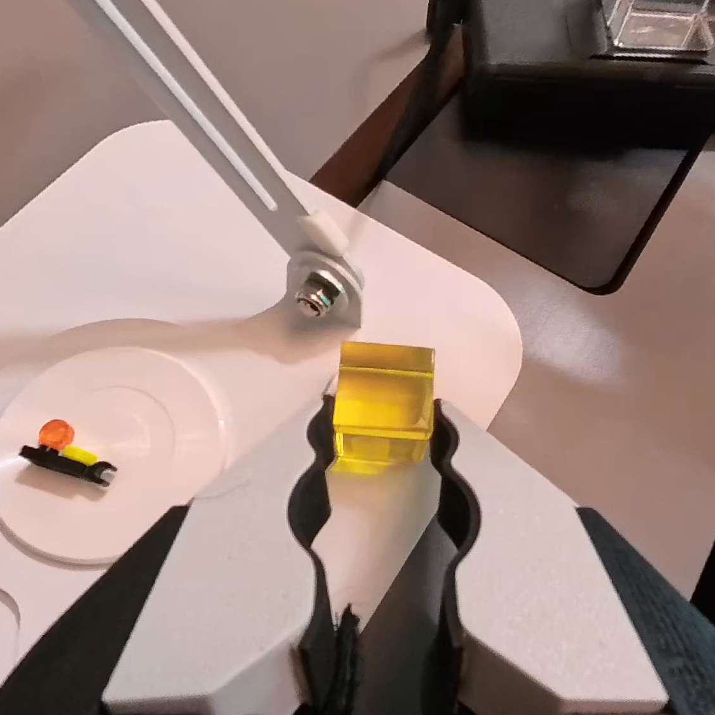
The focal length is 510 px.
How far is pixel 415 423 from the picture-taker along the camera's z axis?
5.10 inches

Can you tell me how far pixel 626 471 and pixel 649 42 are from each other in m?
0.16

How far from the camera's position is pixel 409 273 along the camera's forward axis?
0.599 ft

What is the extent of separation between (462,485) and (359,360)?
0.176 ft

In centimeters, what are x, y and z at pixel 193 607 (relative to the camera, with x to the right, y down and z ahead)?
(-2.4, 3.7, 7.1)

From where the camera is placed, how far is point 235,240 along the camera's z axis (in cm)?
18.7

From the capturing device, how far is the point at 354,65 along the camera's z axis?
237 mm

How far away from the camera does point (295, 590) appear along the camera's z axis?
73 millimetres

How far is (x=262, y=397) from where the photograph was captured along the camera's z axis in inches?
6.07

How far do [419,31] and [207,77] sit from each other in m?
0.16

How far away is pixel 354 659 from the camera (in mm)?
120

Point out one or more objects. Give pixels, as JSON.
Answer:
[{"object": "yellow acrylic cube", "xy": [385, 409]}]

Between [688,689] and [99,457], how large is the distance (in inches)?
5.51

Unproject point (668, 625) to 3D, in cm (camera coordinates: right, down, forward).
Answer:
(4.4, 3.8, 6.4)

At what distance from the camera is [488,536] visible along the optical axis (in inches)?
3.24
